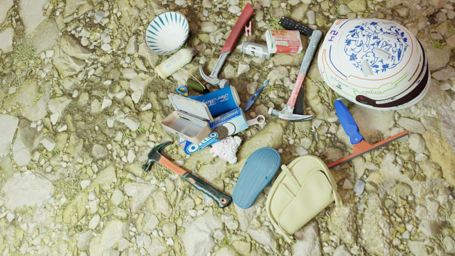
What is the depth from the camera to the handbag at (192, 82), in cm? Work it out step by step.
Edges: (178, 69), (206, 93)
Actual span parallel to the image plane ~ 12.3 cm
Span in the image = sqrt((206 - 178)**2 + (93 - 69)**2) = 37 px
Focal length ~ 330 px
Depth = focal length * actual span / span in the image = 330 * 12.3 / 37 = 109.7 cm
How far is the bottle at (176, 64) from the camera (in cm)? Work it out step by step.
Edges: (158, 74), (195, 48)
Actual span parallel to the image plane ~ 16.6 cm
Span in the image = sqrt((195 - 158)**2 + (74 - 48)**2) = 45 px
Depth = focal length * actual span / span in the image = 330 * 16.6 / 45 = 121.7 cm
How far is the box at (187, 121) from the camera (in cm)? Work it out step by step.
Edges: (165, 117), (211, 131)
Actual span parallel to the image plane ~ 15.3 cm
Span in the image = sqrt((211 - 165)**2 + (131 - 117)**2) = 48 px
Depth = focal length * actual span / span in the image = 330 * 15.3 / 48 = 105.2 cm
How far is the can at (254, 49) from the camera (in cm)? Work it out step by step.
Edges: (241, 47), (272, 54)
Actual span parallel to the image plane ~ 11.1 cm
Span in the image = sqrt((272 - 241)**2 + (54 - 47)**2) = 32 px
Depth = focal length * actual span / span in the image = 330 * 11.1 / 32 = 114.5 cm
